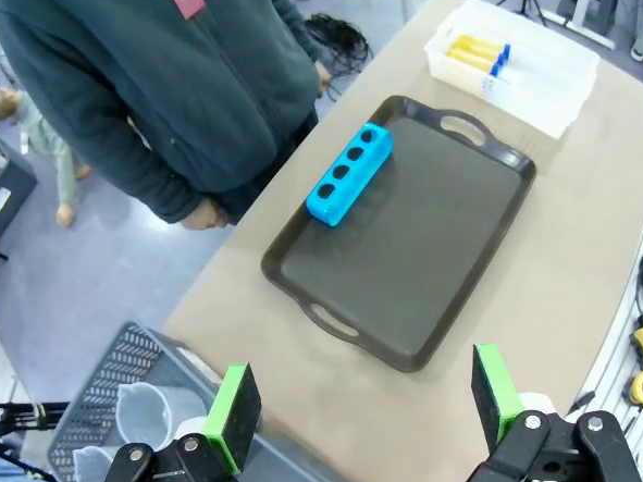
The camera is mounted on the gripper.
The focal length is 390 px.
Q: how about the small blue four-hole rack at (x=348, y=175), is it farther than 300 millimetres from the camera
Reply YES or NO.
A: YES
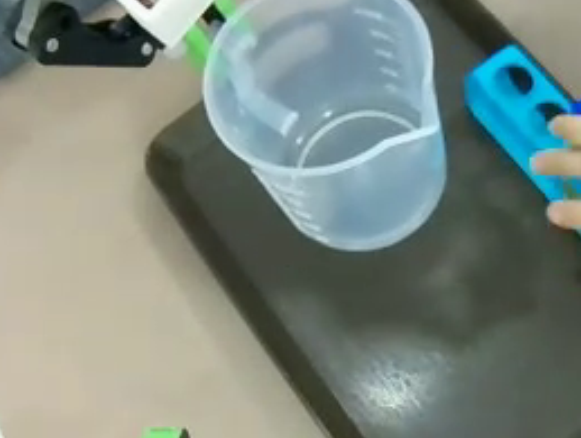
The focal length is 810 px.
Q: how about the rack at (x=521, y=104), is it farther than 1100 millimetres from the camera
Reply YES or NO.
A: NO
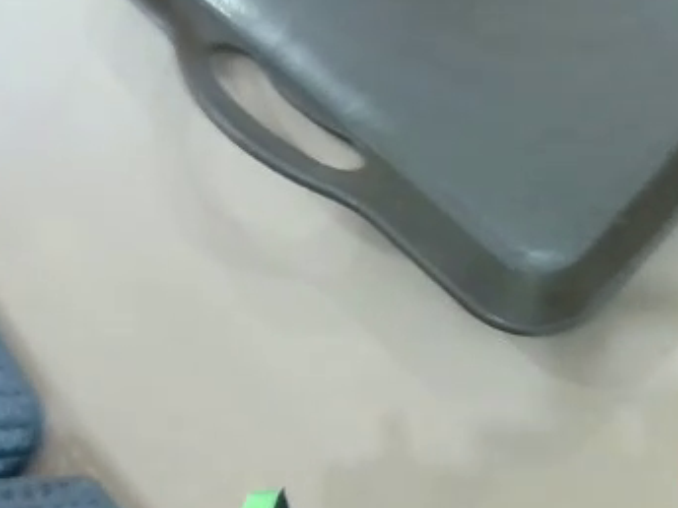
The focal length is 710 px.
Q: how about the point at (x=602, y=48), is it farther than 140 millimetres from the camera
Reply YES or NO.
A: YES
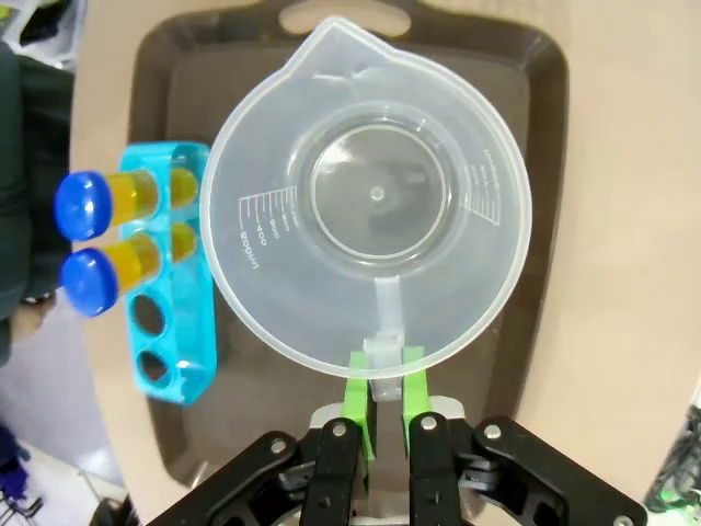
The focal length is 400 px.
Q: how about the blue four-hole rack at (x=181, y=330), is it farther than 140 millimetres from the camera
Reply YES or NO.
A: YES
